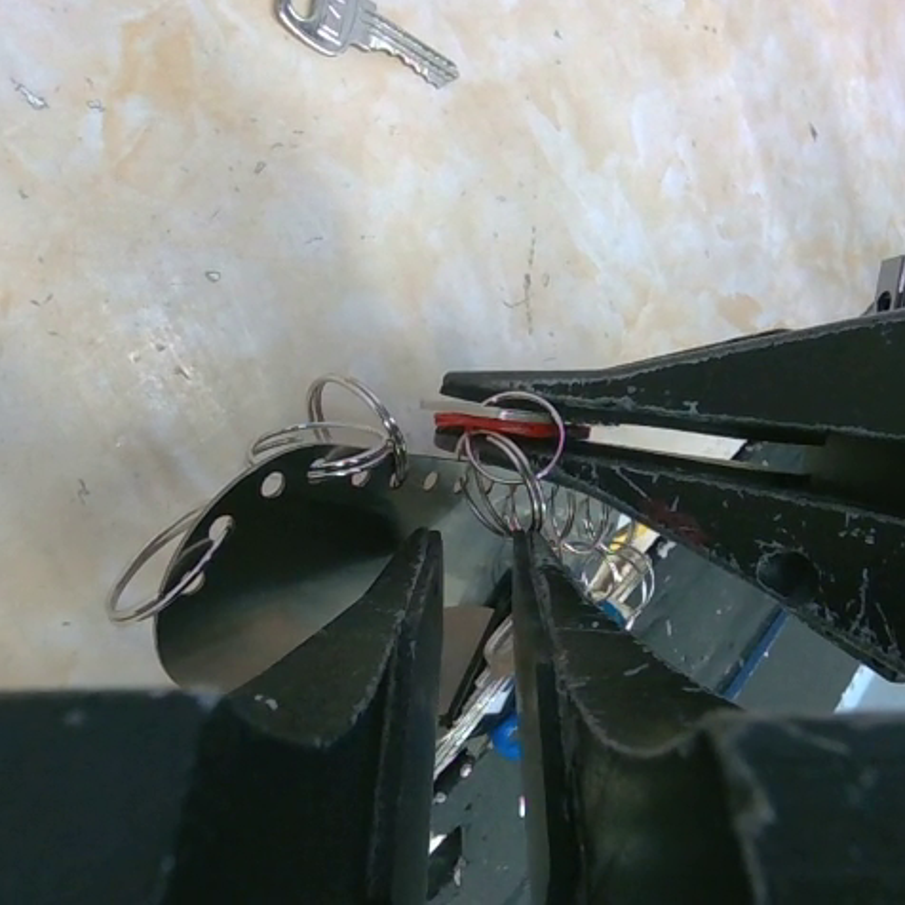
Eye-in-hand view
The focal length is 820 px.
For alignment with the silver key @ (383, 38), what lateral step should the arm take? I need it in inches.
1.0 left
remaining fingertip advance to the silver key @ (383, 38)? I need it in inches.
5.2
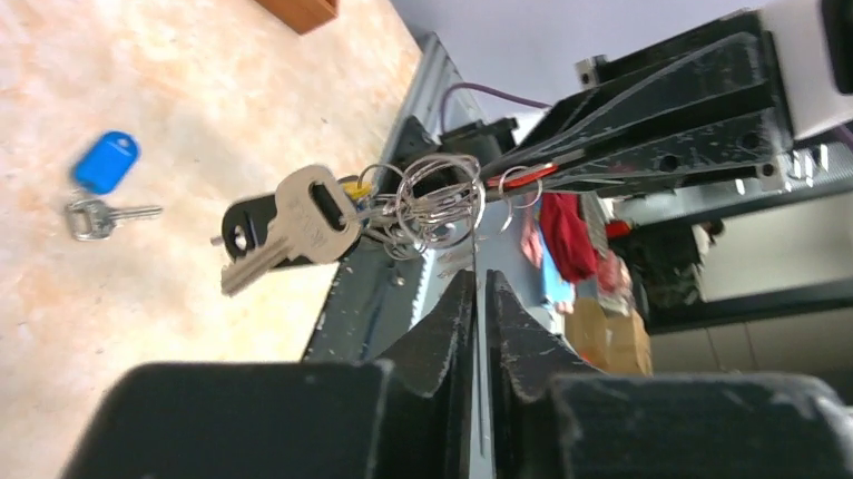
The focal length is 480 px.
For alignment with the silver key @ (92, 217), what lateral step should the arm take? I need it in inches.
8.9 left
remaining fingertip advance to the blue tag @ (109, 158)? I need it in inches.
5.3
